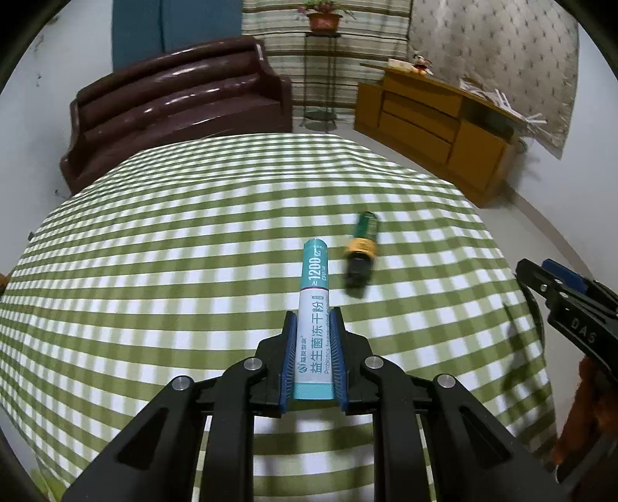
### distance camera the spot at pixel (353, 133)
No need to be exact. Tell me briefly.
Around 1893 millimetres.

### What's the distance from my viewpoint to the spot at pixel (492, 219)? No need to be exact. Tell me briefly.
Maybe 1191 millimetres.

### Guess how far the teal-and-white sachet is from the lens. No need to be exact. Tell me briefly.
It's roughly 118 millimetres from the lens.

